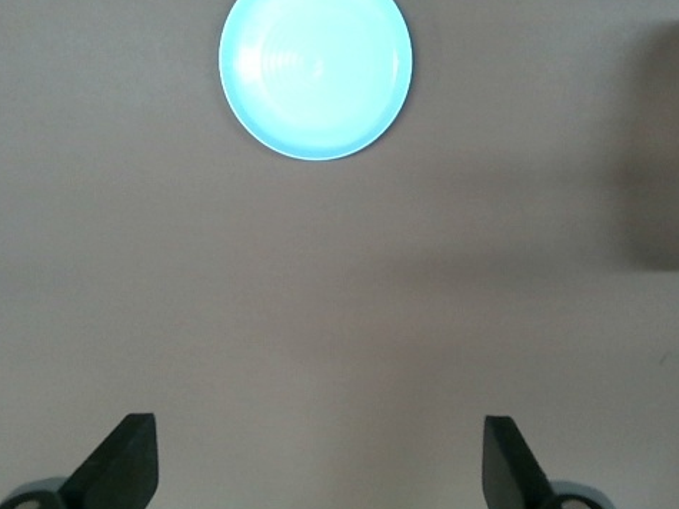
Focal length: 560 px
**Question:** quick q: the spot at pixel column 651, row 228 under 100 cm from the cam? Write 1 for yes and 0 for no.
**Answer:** 1

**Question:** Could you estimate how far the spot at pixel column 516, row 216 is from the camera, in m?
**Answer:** 0.580 m

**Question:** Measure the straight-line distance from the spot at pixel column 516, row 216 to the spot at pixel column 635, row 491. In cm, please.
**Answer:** 37.7 cm

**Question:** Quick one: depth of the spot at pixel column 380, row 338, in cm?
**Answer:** 61.8 cm

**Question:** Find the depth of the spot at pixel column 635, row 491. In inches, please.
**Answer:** 26.1 in

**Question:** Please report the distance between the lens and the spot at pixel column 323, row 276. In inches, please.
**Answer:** 23.7 in

